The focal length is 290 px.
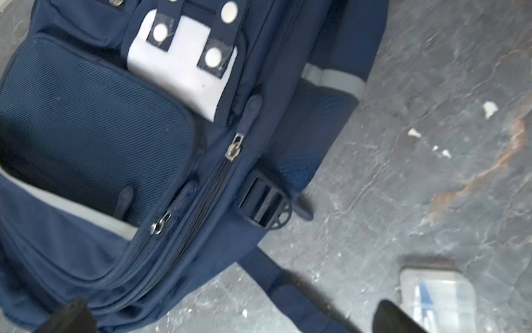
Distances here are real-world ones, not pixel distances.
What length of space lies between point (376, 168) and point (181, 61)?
6.91 inches

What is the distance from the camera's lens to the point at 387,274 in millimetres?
237

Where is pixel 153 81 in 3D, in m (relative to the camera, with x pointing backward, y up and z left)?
(-0.235, 0.069, 0.099)

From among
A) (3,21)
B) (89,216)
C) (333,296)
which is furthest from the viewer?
(3,21)

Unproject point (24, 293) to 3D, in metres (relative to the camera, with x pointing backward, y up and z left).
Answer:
(-0.272, -0.121, 0.246)

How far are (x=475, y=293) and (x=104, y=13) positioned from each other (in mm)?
364

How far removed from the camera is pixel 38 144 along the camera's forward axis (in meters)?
0.259

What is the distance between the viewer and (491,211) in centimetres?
21.8

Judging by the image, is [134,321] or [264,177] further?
[134,321]

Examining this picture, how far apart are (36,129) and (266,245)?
0.247 meters

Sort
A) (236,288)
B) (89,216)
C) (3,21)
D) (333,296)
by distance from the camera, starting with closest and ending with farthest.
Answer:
(89,216) → (333,296) → (236,288) → (3,21)

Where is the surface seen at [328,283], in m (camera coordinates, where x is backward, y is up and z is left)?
(-0.249, -0.089, -0.050)

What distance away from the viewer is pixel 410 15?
0.747 ft

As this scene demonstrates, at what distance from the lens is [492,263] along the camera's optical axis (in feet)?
0.716

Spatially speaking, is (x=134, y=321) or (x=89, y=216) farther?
(x=134, y=321)

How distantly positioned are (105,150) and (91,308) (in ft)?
0.415

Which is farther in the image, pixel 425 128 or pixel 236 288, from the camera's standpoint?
pixel 236 288

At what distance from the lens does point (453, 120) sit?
0.222m

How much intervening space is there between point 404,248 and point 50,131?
32.5 cm

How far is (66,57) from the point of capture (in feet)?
0.806

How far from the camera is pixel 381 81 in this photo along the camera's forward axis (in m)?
0.235

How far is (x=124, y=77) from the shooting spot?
0.757 ft

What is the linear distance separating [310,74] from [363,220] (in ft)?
0.382
